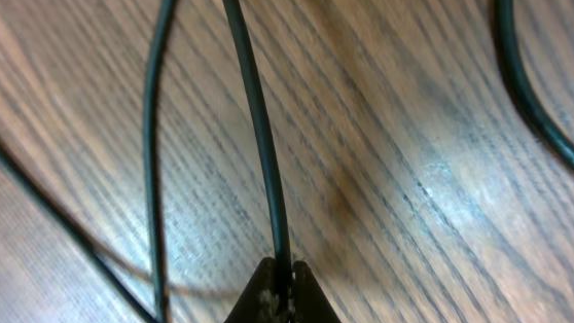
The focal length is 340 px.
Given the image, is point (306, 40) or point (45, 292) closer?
point (306, 40)

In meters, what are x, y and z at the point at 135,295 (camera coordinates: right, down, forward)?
(-0.065, 0.057, 0.143)

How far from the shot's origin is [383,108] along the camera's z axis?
112 millimetres

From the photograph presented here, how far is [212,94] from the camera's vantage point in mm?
119

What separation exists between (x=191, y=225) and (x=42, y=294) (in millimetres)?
83

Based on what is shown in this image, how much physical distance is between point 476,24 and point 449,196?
57 mm

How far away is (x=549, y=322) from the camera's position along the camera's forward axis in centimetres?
12.0

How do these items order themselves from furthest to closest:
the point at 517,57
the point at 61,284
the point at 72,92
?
the point at 61,284
the point at 72,92
the point at 517,57

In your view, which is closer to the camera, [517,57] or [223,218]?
[517,57]

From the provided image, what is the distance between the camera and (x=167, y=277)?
13.8cm

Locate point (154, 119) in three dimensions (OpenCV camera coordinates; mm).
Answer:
(-49, -16, 124)

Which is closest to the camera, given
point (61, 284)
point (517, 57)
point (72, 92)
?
point (517, 57)

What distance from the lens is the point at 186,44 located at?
117 millimetres

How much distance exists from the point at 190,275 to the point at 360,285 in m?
0.068

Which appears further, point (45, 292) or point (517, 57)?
point (45, 292)

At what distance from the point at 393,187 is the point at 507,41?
0.188ft

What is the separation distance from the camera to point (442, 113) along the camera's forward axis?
0.359ft

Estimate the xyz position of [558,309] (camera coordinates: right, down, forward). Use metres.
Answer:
(0.097, 0.053, 0.118)

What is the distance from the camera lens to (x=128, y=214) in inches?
5.30

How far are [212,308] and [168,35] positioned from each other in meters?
0.108

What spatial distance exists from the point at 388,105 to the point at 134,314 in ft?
0.445

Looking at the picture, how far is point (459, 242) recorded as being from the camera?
4.65 inches

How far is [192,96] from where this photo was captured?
0.120 m
